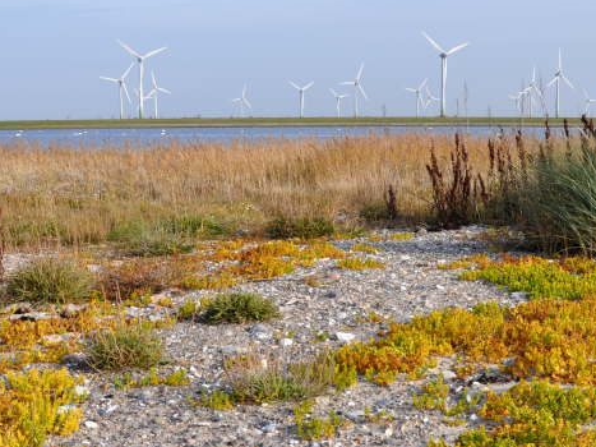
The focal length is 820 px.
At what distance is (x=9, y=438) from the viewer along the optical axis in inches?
220

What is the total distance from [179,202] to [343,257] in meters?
7.30

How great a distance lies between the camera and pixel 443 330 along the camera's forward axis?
786 centimetres

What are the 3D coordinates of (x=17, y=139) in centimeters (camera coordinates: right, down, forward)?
(-1012, -300, 3143)

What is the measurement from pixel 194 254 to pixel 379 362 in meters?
6.33

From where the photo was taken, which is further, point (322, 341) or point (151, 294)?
point (151, 294)

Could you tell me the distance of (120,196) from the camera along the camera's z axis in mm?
20522

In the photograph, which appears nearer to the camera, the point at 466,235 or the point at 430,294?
the point at 430,294

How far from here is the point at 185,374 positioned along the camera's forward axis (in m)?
7.28

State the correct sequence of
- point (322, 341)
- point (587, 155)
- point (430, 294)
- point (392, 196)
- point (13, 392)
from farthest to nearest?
point (392, 196)
point (587, 155)
point (430, 294)
point (322, 341)
point (13, 392)

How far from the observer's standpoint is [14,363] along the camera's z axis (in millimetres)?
7637

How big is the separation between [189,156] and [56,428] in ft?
62.9

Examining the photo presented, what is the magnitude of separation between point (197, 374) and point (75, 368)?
1.13 m

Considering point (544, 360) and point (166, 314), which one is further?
point (166, 314)

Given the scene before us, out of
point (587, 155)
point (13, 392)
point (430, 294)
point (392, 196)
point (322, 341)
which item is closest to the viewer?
point (13, 392)

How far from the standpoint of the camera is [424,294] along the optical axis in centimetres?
969

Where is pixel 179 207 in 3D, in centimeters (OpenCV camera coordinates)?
(-246, -32, 1770)

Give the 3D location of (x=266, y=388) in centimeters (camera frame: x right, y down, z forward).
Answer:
(-25, 132, 655)

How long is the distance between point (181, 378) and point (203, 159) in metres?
17.5

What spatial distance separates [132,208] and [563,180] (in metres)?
9.08

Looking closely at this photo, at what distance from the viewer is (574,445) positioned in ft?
16.8

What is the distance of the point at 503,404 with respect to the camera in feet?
19.7

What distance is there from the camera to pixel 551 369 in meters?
6.65
